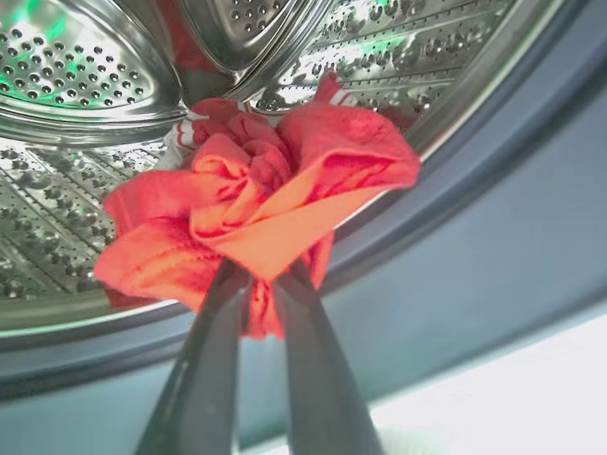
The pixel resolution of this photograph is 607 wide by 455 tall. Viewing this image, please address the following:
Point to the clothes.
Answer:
(257, 196)

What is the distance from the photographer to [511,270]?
0.457ft

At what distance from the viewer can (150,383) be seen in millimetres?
150

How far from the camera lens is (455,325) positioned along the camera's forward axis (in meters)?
0.148

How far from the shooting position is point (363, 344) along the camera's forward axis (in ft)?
0.527

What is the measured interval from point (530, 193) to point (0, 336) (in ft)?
0.811

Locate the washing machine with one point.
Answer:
[24,126]

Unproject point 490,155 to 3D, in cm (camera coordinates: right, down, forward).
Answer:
(8.6, -3.3, 15.3)

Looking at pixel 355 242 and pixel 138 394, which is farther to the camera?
pixel 355 242

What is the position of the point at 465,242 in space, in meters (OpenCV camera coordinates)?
(0.075, 0.007, 0.155)

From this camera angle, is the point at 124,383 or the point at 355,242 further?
the point at 355,242

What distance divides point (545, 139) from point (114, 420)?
0.224 m

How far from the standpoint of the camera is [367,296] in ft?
0.568

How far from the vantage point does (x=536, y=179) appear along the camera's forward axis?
0.137 meters

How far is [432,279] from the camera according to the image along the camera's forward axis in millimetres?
160

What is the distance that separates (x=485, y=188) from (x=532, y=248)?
0.033m

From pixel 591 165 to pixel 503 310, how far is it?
0.064 meters

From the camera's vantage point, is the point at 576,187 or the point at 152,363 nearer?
the point at 576,187

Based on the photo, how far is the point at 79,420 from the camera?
0.126 metres
